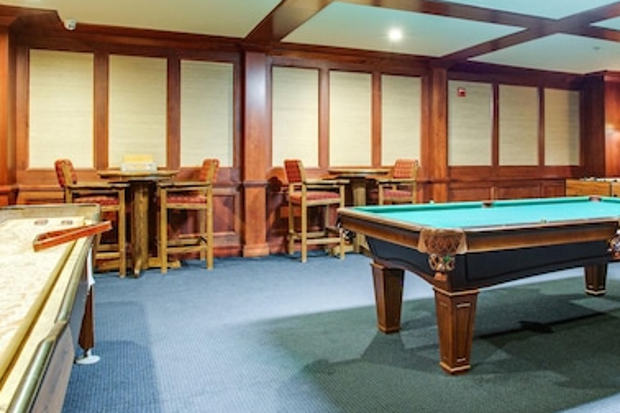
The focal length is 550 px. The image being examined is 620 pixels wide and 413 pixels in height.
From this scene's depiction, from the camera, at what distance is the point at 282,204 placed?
7447 mm

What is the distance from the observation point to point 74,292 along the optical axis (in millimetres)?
1806

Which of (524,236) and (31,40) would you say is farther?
(31,40)

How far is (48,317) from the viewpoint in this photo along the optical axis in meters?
1.49

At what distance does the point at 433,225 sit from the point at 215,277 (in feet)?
10.8

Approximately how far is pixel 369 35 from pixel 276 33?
1.11 meters

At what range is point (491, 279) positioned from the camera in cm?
309

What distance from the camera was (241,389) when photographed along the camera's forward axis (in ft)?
10.2

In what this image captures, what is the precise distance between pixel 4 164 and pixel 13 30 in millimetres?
1512

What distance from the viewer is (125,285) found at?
5.70m

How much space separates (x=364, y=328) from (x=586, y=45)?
16.7 ft

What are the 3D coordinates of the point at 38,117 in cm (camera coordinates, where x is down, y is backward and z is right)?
(-104, -672, -303)

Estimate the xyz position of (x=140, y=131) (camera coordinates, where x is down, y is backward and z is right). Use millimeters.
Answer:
(-928, -7007, -2019)

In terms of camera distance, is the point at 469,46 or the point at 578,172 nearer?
the point at 469,46

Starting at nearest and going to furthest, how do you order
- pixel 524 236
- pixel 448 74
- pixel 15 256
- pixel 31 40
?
pixel 15 256
pixel 524 236
pixel 31 40
pixel 448 74

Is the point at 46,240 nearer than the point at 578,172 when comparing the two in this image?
Yes

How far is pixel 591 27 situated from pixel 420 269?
431cm

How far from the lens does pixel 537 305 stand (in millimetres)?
4403

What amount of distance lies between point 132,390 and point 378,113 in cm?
556

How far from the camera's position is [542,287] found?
4989 millimetres

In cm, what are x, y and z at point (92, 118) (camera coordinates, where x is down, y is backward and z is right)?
(-106, -686, -251)

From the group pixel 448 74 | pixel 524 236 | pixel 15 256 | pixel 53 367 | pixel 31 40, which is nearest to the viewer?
pixel 53 367

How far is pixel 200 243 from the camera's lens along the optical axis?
6.87 meters
